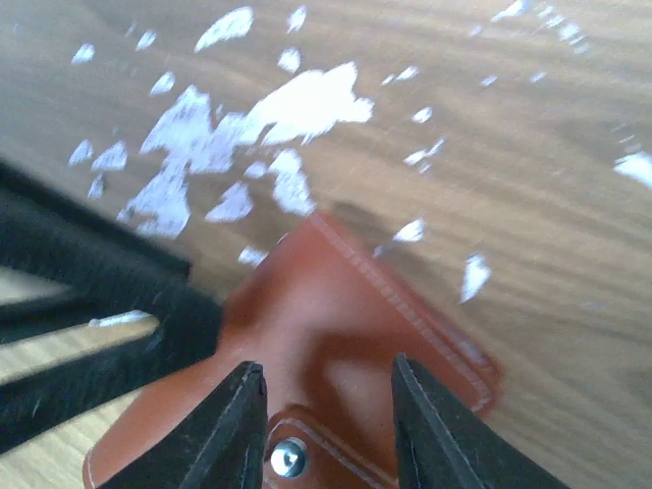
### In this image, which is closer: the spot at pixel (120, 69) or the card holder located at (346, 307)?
The card holder located at (346, 307) is closest.

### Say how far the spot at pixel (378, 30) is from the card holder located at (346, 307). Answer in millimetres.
Roughly 108 millimetres in a straight line.

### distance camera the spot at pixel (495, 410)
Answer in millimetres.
I'd say 112 millimetres.

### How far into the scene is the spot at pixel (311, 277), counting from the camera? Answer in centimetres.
Around 11.5 centimetres.

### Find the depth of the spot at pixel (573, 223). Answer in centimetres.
Estimated at 11.9 centimetres.

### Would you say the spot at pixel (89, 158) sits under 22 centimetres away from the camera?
yes

